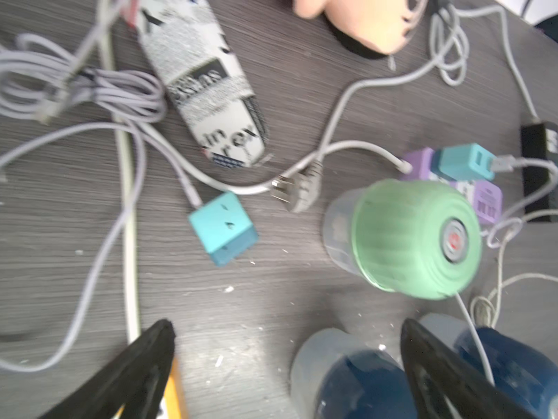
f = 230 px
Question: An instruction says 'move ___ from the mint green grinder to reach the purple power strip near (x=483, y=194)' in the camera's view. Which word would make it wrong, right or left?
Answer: left

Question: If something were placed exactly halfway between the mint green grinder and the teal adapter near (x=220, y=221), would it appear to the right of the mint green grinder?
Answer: no

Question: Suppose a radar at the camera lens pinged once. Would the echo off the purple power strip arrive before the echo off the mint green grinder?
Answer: no

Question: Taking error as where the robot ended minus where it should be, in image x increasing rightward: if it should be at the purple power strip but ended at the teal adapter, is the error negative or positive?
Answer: negative

